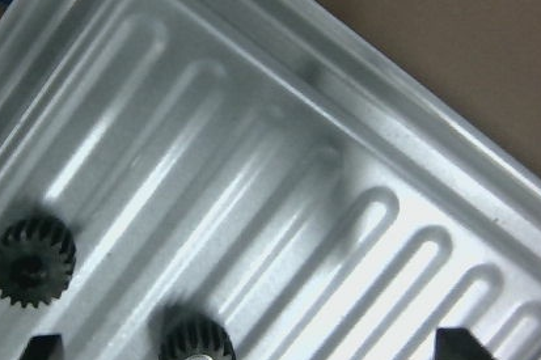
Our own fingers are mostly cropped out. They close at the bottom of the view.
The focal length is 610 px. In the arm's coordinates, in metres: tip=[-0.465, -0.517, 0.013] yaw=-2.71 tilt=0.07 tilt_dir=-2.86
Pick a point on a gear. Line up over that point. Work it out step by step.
Gear: at (33, 255)
Going straight down, the gripper lands at: (237, 319)
Error right in the picture ≈ -0.053 m
Error up in the picture ≈ 0.026 m
Picture right, in the arm's axes = (cos(yaw), sin(yaw)) = (cos(-2.71), sin(-2.71)) = (-0.908, -0.418)
Picture up, in the arm's axes = (-sin(yaw), cos(yaw)) = (0.418, -0.908)
Move = error right · picture right + error up · picture up = -0.053 · (-0.908, -0.418) + 0.026 · (0.418, -0.908) = (0.059, -0.001) m
New position = tip + move = (-0.465, -0.517) + (0.059, -0.001) = (-0.406, -0.518) m
Length of the move = √(0.059² + (-0.001)²) = 0.059 m
Lined up already (within 0.02 m)? 0.059 ≥ 0.02, so no
